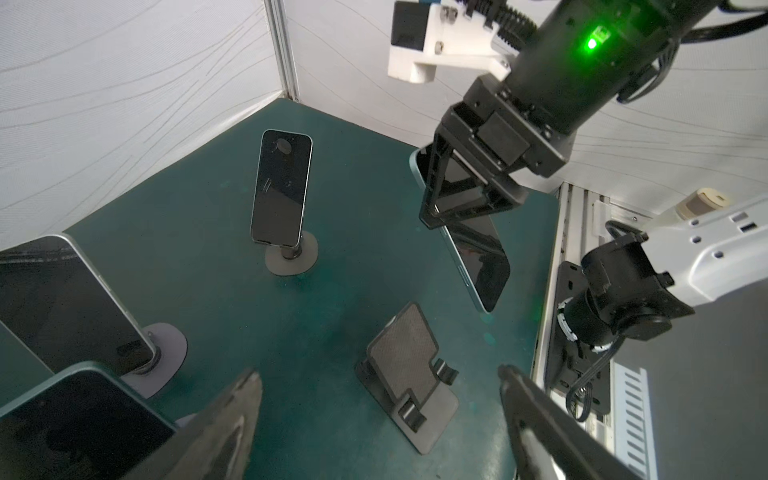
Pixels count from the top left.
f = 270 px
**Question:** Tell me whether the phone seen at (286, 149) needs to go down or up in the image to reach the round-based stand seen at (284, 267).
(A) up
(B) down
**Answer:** (B) down

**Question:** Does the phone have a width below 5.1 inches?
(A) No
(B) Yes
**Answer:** (B) Yes

